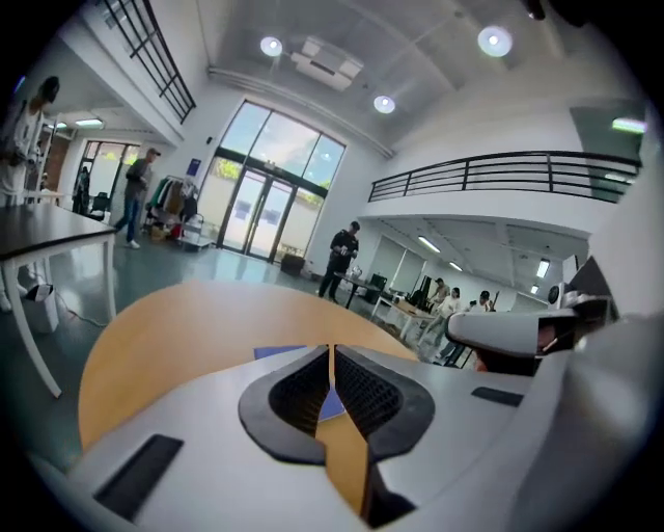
pixel x=435, y=233 depth from viewpoint	3.5 m
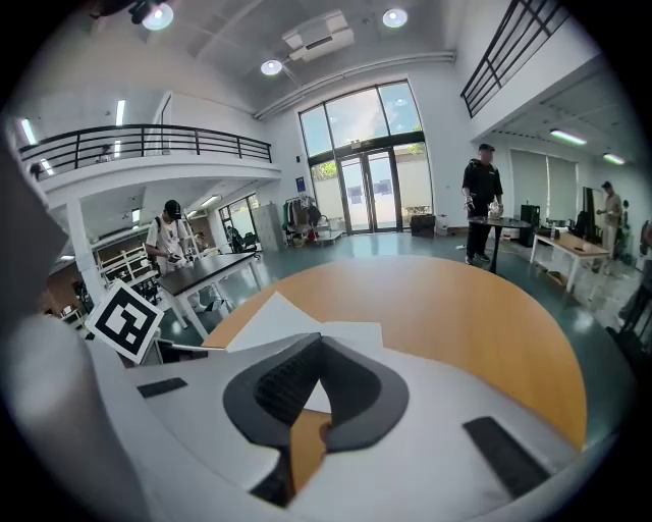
pixel x=305, y=158 depth from viewpoint	3.9 m
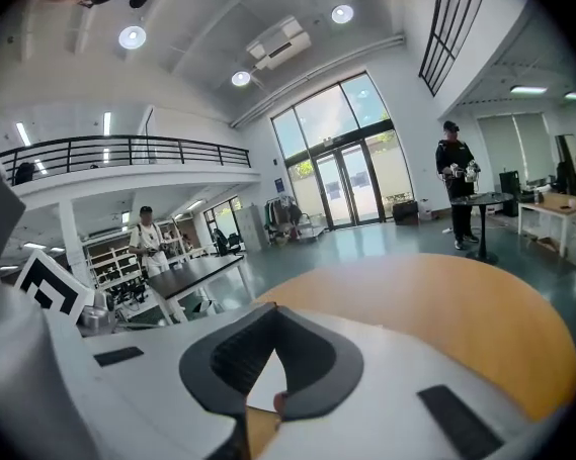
pixel x=231, y=163 depth from viewpoint	4.2 m
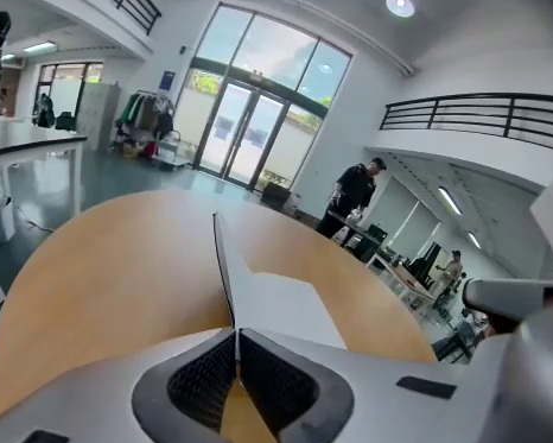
pixel x=146, y=116 depth from viewpoint	2.8 m
